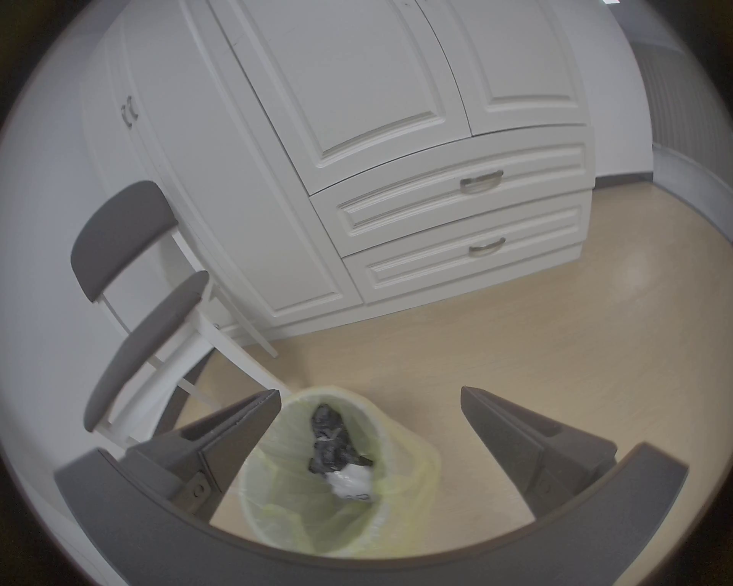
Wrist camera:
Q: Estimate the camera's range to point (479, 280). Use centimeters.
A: Around 57.5 cm.
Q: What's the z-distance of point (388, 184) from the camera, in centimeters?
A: Estimated at 41.1 cm.
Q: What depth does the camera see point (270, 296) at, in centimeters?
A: About 64.7 cm from the camera.
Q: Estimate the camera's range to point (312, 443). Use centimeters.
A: Roughly 28.3 cm from the viewpoint.
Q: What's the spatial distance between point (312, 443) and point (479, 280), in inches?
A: 24.1 in or so.
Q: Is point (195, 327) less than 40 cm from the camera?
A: Yes.
